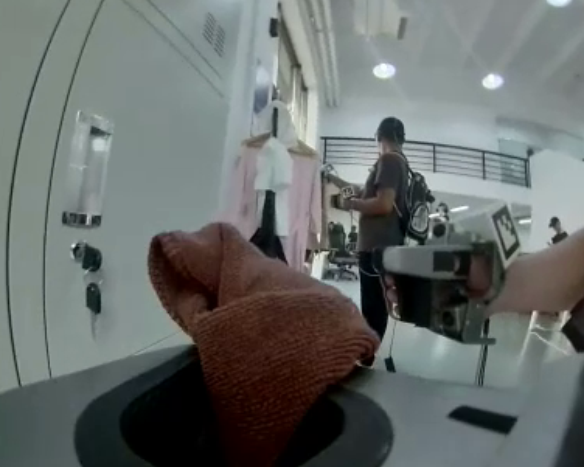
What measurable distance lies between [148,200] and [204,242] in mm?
187

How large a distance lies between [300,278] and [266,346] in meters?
0.038

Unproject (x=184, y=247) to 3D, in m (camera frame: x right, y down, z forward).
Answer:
(-0.045, 0.006, 0.091)

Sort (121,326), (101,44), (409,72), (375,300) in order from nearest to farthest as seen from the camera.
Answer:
1. (101,44)
2. (121,326)
3. (375,300)
4. (409,72)

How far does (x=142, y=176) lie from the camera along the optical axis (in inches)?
8.48

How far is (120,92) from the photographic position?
168 mm

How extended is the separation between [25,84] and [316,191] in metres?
1.345

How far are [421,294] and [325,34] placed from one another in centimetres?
512.9

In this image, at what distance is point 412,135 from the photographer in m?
5.360

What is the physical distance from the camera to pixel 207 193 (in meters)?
0.350

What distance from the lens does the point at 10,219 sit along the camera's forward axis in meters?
0.089

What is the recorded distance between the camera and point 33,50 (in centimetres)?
7.7

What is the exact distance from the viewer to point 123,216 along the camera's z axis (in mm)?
198

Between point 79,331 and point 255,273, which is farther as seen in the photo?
point 79,331

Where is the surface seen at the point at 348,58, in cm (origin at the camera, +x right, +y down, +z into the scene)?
(136.6, -359.1, 437.5)

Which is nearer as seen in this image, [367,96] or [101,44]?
[101,44]

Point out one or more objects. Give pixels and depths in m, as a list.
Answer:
- cloth [258, 352]: 0.073 m

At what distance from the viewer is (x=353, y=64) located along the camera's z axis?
4.522 meters
